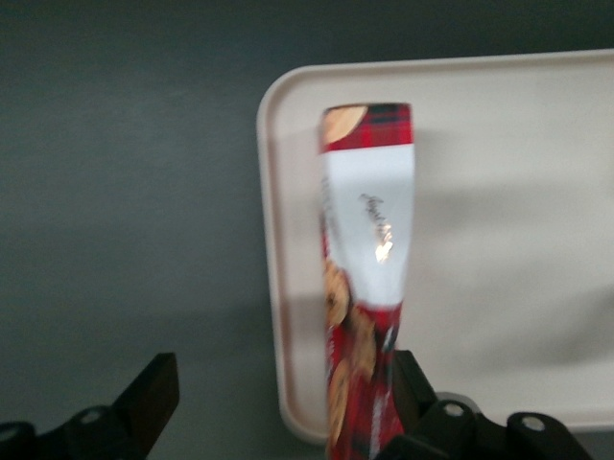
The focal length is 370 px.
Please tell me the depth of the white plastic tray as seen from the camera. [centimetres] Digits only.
27.5
